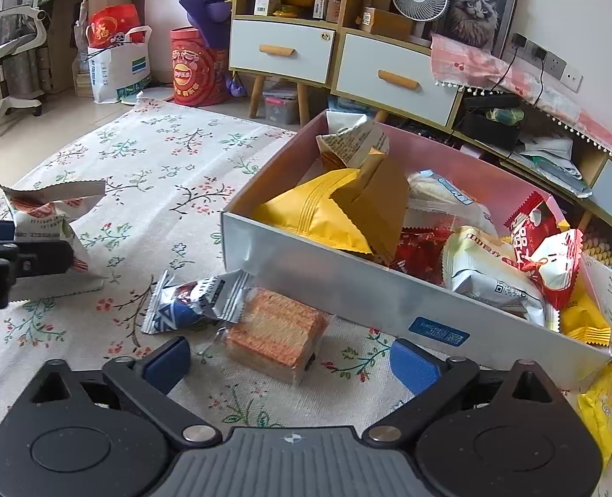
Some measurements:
whether the spot at pixel (215, 250) is farther from the viewer than the spot at pixel (294, 360)
True or false? true
whether the spot at pixel (77, 292) is farther from the viewer than the spot at pixel (220, 6)
True or false? false
whether the spot at pixel (89, 43) is farther from the viewer than the spot at pixel (156, 264)
True or false? true
In the actual world, the spot at pixel (156, 264) is how far from the spot at pixel (215, 250)? 1.6 inches
What's the range from the camera to the spot at pixel (258, 192)? 7.3 inches
what is distance between the spot at pixel (294, 360) and the spot at pixel (77, 292) 5.6 inches
